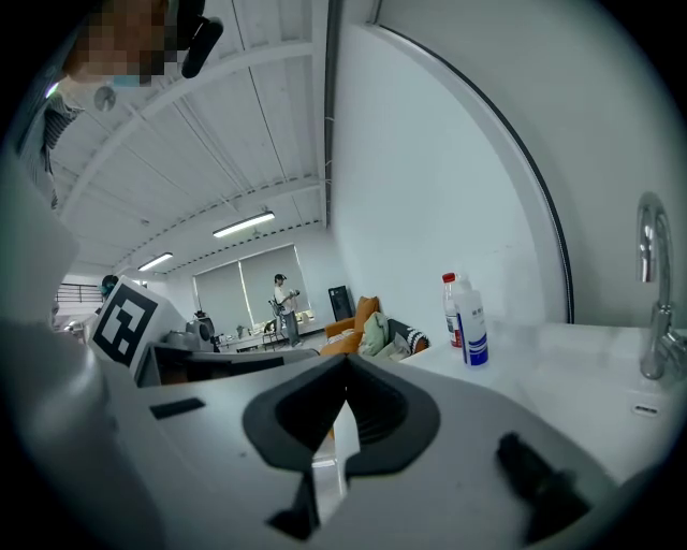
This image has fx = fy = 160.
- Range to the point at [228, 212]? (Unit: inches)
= 88.6
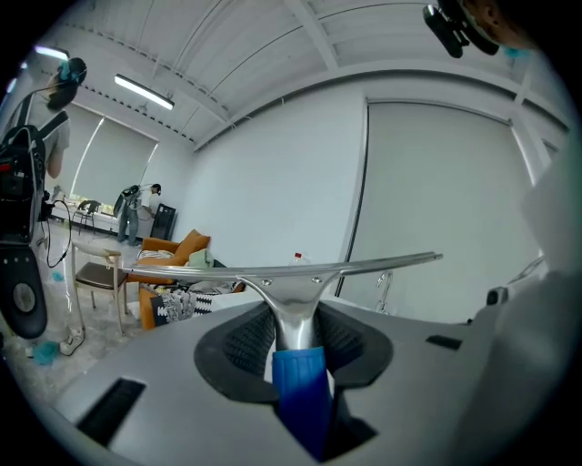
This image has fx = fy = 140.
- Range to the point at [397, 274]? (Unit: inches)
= 26.4
